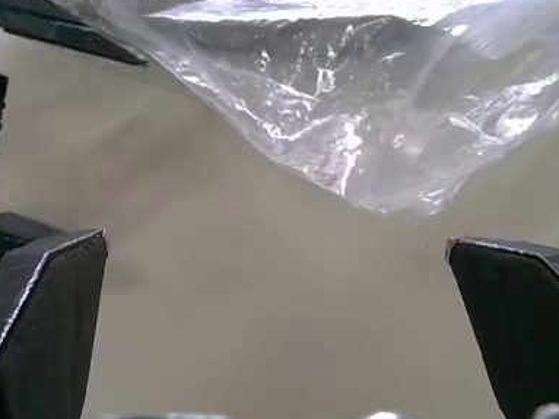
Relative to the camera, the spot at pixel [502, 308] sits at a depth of 8.8cm.
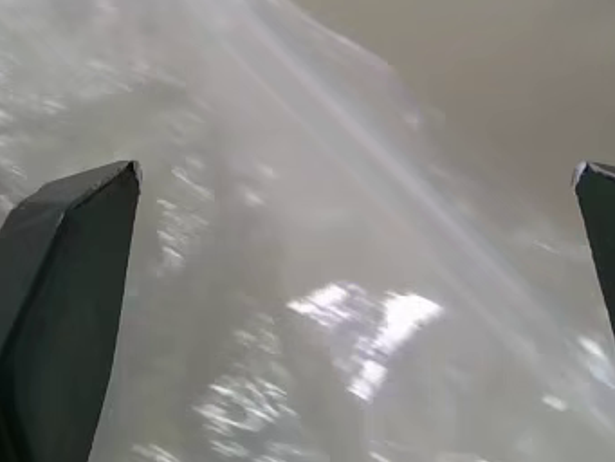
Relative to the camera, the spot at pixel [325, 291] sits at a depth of 19.5cm.
